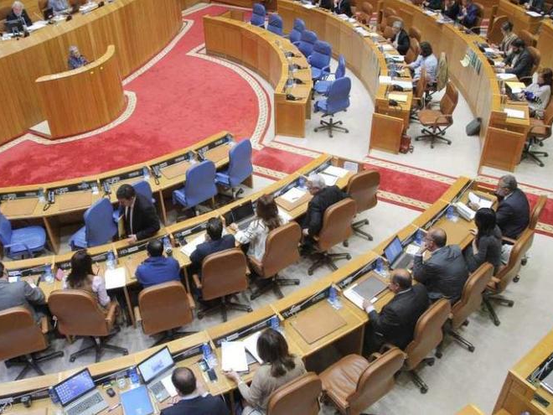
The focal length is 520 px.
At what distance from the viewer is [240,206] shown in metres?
5.98

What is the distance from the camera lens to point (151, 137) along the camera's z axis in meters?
9.56

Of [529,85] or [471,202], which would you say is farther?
[529,85]

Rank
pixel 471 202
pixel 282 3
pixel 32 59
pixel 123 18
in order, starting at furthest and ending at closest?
pixel 282 3 > pixel 123 18 > pixel 32 59 > pixel 471 202

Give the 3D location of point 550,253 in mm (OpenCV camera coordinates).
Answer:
(3449, 581, 6564)

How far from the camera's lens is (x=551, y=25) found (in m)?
11.3

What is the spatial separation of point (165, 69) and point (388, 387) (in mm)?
10090

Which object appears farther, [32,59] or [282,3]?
[282,3]

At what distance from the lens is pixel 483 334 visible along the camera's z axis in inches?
218

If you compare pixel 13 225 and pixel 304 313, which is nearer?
pixel 304 313

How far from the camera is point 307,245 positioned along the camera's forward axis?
6441 millimetres

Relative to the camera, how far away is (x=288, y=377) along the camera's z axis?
3.79 m

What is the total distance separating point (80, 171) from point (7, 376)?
4.23 metres

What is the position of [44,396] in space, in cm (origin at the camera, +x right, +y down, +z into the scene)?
(-182, 148, 405)

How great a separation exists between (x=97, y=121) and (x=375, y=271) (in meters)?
6.77

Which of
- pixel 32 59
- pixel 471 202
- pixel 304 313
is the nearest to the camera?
pixel 304 313

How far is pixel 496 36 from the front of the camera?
523 inches

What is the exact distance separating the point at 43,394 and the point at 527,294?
16.8 feet

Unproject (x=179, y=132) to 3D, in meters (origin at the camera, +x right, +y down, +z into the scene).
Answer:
(-1.81, -1.40, 9.69)

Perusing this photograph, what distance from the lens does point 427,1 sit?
13916 mm

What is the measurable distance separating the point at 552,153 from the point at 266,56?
19.9 ft

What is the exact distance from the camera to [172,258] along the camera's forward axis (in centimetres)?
509

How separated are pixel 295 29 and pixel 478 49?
4286 mm
